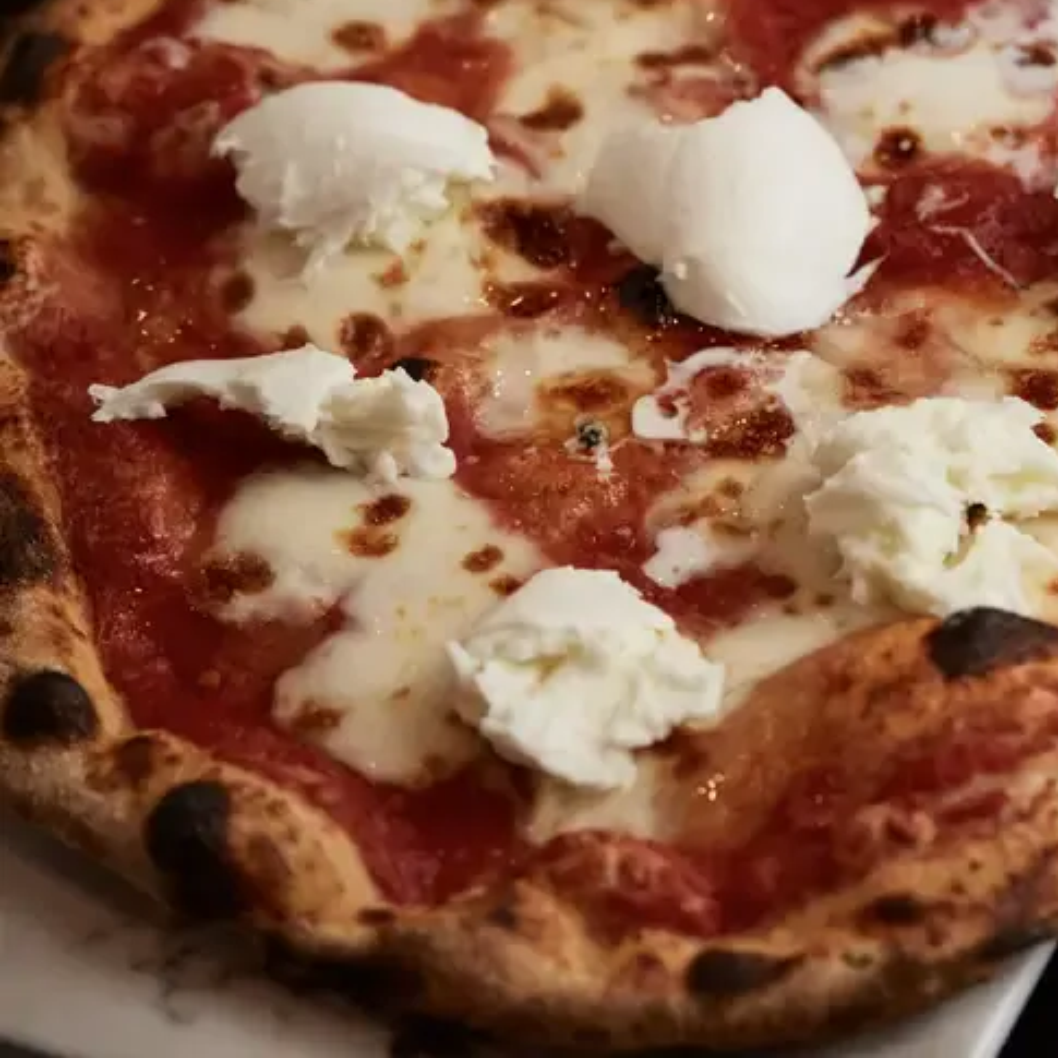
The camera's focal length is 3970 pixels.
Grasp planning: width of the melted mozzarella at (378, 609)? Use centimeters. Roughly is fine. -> 5 centimeters
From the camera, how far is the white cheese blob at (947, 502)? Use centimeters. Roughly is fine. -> 63 centimeters
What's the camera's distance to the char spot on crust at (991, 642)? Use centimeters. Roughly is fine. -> 62 centimeters
